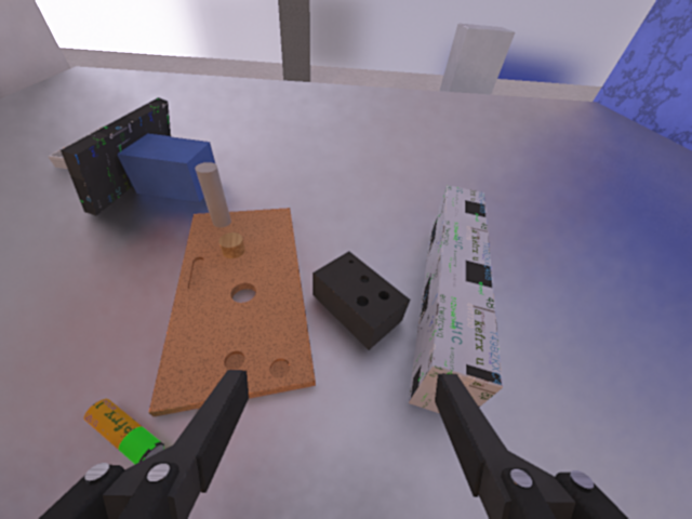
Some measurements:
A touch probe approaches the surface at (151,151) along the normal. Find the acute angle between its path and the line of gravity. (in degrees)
0 deg
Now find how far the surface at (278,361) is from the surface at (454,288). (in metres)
0.136 metres
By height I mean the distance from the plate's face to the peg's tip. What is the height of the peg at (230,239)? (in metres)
0.014 metres
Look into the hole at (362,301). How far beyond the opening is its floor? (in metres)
0.008 metres
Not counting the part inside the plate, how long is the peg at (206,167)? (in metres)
0.063 metres
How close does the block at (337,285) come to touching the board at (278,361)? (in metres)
0.009 metres
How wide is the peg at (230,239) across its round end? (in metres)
0.021 metres
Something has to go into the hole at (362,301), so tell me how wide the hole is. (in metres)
0.010 metres
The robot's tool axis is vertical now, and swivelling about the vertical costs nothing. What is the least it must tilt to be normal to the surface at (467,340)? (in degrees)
0 deg
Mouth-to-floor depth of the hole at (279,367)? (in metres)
0.003 metres
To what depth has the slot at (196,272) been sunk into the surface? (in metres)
0.003 metres
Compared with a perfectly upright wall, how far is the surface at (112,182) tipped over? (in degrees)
16 deg
